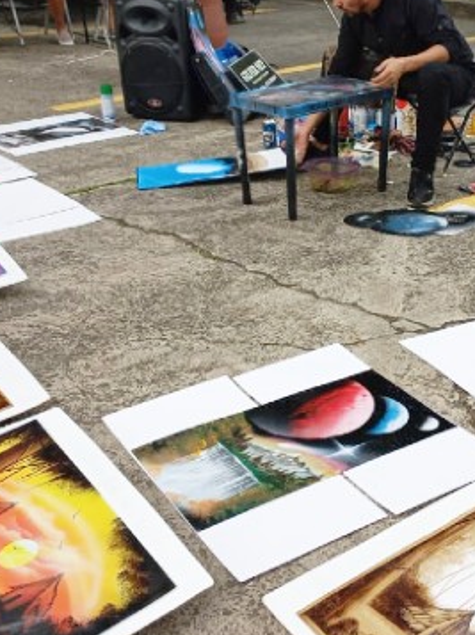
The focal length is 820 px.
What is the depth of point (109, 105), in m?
4.727
